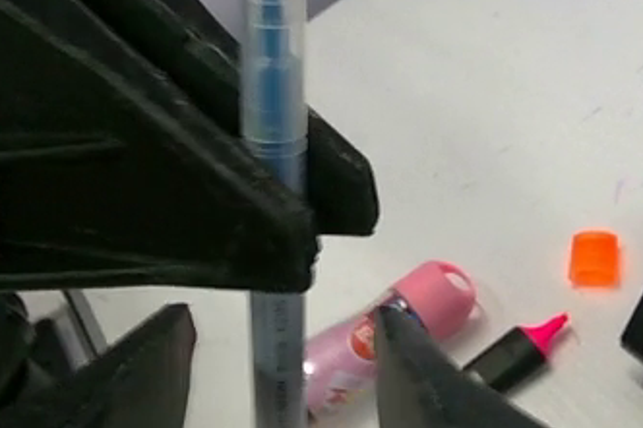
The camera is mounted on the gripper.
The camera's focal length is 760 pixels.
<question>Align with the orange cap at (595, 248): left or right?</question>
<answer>Right.</answer>
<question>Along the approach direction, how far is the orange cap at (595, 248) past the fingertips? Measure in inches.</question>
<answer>Around 7.8 inches.</answer>
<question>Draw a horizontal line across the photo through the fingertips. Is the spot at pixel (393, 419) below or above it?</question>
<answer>Below.</answer>
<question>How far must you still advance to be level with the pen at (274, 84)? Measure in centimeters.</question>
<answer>Around 0.6 centimeters.</answer>
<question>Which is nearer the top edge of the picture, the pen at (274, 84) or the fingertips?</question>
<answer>The pen at (274, 84).</answer>
